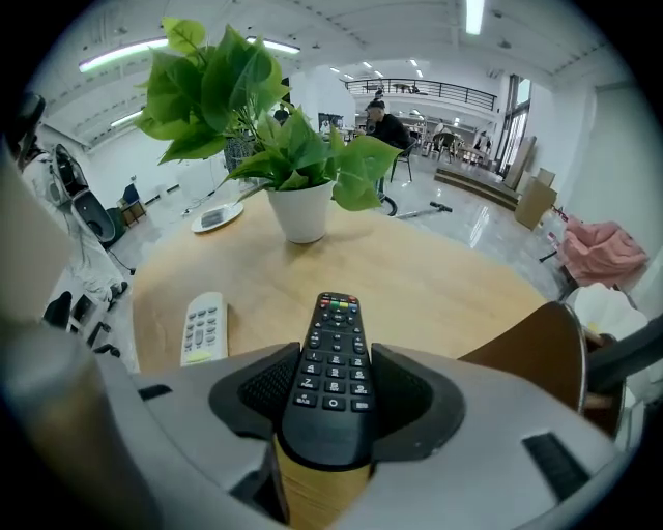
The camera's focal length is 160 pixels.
Identify the one closer to the camera: the white remote at column 204, row 328 or the leafy potted plant at column 304, row 151. Tell me briefly.
The white remote, by the look of it.
what depth is the spot at column 229, row 239 at
Round it. Tell me briefly.
Maybe 0.28 m.
What's the depth of the spot at column 329, row 318 in this frame? Round it. Tell me briefly.
Estimated at 0.12 m.
Determine whether the spot at column 324, row 147 or the spot at column 353, row 203 is closer to the camera. Tell me briefly.
the spot at column 324, row 147
How far does the camera sit from the spot at column 327, row 243? Round it. Answer in a sentence.
The depth is 0.26 m.
the depth at the spot at column 413, row 163? Round it. Answer in a sentence.
The camera is 2.85 m from the spot at column 413, row 163.
distance camera the spot at column 403, row 327
Round it. Tell me briefly.
Maybe 0.16 m.
